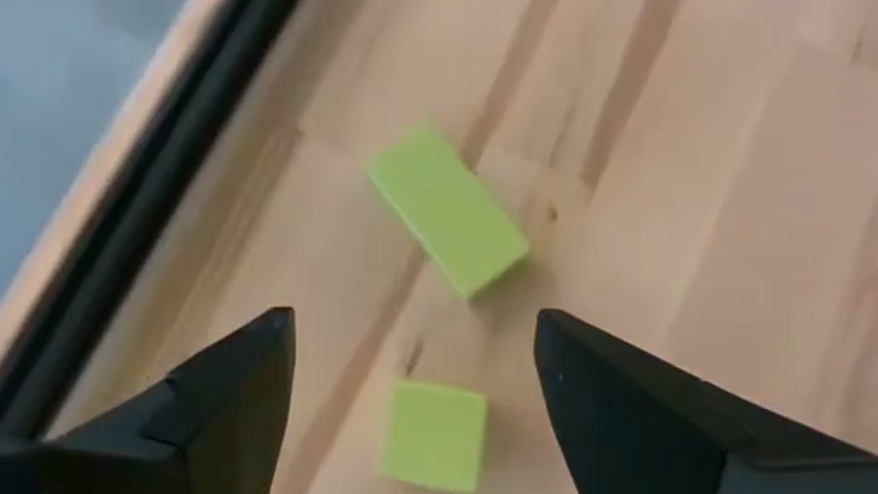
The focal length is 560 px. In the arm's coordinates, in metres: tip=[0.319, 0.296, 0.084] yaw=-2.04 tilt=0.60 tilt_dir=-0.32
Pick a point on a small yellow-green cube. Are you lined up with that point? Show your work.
Small yellow-green cube: at (435, 435)
Going straight down, the gripper lands at: (431, 354)
Offset right in the picture ≈ 0.001 m
Offset up in the picture ≈ -0.025 m
Picture right, in the arm's axes = (cos(yaw), sin(yaw)) = (cos(-2.04), sin(-2.04)) = (-0.452, -0.892)
Picture up, in the arm's axes = (-sin(yaw), cos(yaw)) = (0.892, -0.452)
Move = offset right × picture right + offset up × picture up = 0.001 × (-0.452, -0.892) + (-0.025) × (0.892, -0.452) = (-0.023, 0.010) m
New position = tip + move = (0.319, 0.296) + (-0.023, 0.010) = (0.296, 0.306) m
Length of the move = √((-0.023)² + 0.010²) = 0.025 m
Lined up (within 0.02 m)? 0.025 ≥ 0.02, so no
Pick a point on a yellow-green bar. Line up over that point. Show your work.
Yellow-green bar: at (447, 234)
Going straight down, the gripper lands at: (431, 354)
Offset right in the picture ≈ 0.006 m
Offset up in the picture ≈ 0.040 m
Picture right, in the arm's axes = (cos(yaw), sin(yaw)) = (cos(-2.04), sin(-2.04)) = (-0.452, -0.892)
Picture up, in the arm's axes = (-sin(yaw), cos(yaw)) = (0.892, -0.452)
Move = offset right × picture right + offset up × picture up = 0.006 × (-0.452, -0.892) + 0.040 × (0.892, -0.452) = (0.033, -0.023) m
New position = tip + move = (0.319, 0.296) + (0.033, -0.023) = (0.352, 0.273) m
Length of the move = √(0.033² + (-0.023)²) = 0.040 m
Lined up to begin with (within 0.02 m)? 0.040 ≥ 0.02, so no
